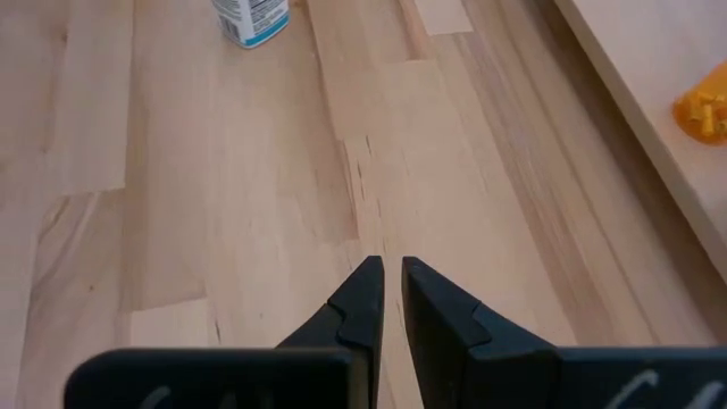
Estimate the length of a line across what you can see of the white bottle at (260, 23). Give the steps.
True size: about 5.1 cm
Edge pixels: (220, 23), (287, 23)
Apparent size = 287 - 220 = 67 px
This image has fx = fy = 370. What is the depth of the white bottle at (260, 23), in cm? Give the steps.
Depth = focal length * true size / apparent size = 370 * 5.1 / 67 = 28.2 cm
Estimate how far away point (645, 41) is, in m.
0.259
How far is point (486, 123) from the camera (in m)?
0.274
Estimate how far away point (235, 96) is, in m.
0.265
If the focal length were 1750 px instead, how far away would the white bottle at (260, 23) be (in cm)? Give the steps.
Depth = focal length * true size / apparent size = 1750 * 5.1 / 67 = 133.2 cm
